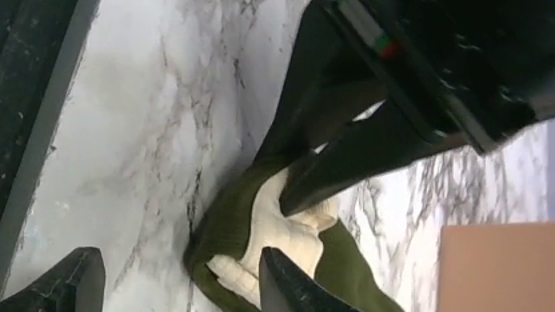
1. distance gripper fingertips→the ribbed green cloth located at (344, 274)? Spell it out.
Twelve centimetres.
